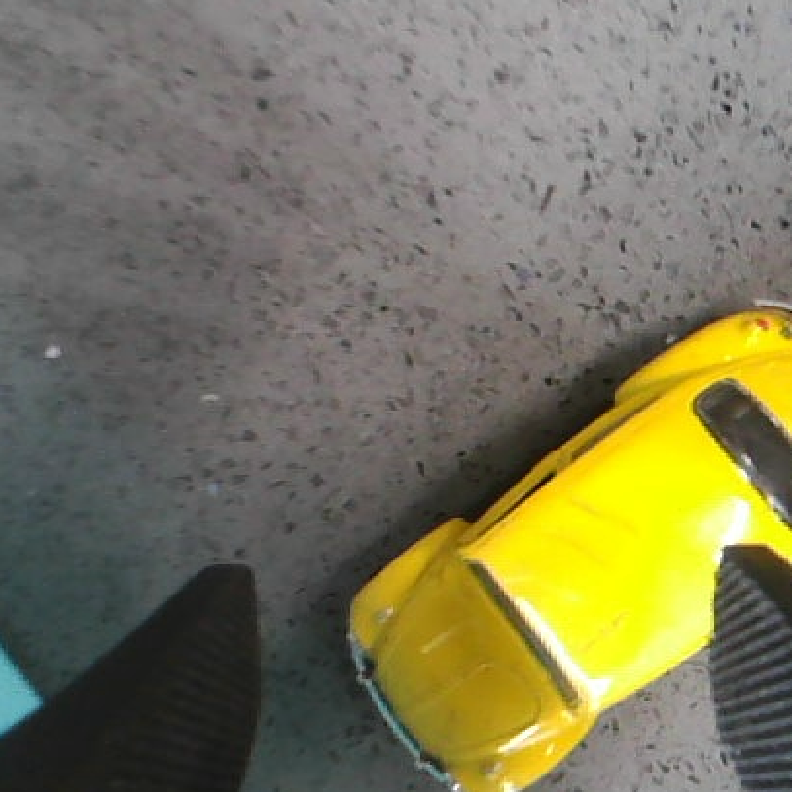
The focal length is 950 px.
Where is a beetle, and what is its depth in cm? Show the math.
Position in the image: (538, 610)
Edges: (559, 450), (702, 644)
Size in pixels = √((702 − 559)² + (644 − 450)²) = 241 px
True size ≈ 4.3 cm
Depth = focal length × true size / size in pixels = 950 × 4.3 / 241 = 17.0 cm
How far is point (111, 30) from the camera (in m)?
0.235
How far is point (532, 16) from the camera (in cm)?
21.1
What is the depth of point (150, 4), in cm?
23.3
